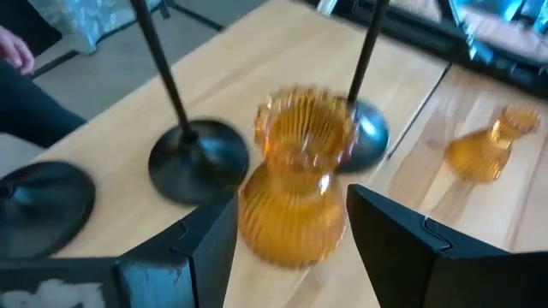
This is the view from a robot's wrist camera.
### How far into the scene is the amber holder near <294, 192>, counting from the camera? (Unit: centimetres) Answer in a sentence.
Along the camera's viewing axis, the amber holder near <294, 192> is 13.1 centimetres out.

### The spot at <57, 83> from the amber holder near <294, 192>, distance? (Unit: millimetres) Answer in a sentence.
Measured point to point, the spot at <57, 83> and the amber holder near <294, 192> are 1994 millimetres apart.

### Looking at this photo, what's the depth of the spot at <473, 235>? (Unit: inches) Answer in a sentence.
The spot at <473, 235> lies at roughly 12.3 inches from the camera.

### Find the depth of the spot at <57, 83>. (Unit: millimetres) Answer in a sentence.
Relative to the camera, the spot at <57, 83> sits at a depth of 1616 millimetres.

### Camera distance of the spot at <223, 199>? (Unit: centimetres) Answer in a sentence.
In this image, the depth of the spot at <223, 199> is roughly 9.1 centimetres.

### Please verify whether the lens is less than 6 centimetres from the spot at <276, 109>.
no

